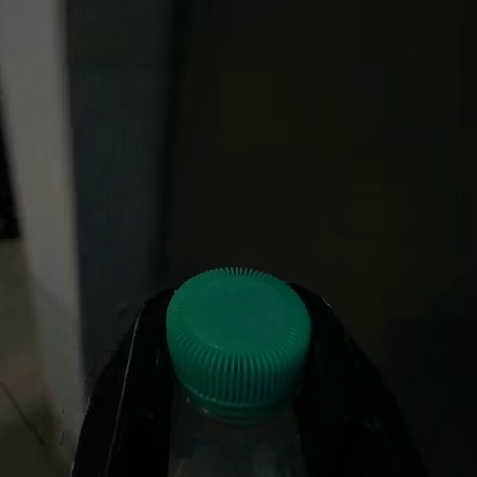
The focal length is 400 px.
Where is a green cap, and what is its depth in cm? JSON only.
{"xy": [238, 325], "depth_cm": 7.3}
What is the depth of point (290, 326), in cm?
7.4
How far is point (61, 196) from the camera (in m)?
0.464
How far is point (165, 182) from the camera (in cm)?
54.6
